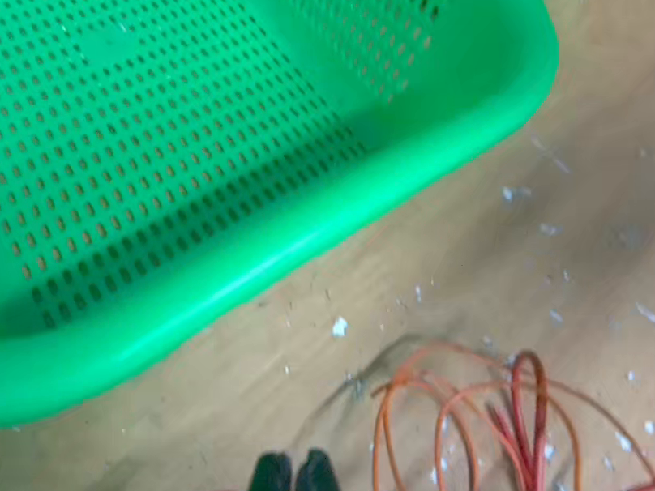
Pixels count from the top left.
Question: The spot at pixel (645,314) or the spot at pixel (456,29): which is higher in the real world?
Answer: Of the spot at pixel (645,314) and the spot at pixel (456,29), the spot at pixel (456,29) is higher.

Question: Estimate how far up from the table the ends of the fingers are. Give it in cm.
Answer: To bring its tips level with the table, the hand must descend 11.7 cm.

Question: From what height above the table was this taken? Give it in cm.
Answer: The camera is 22.2 cm above the table.

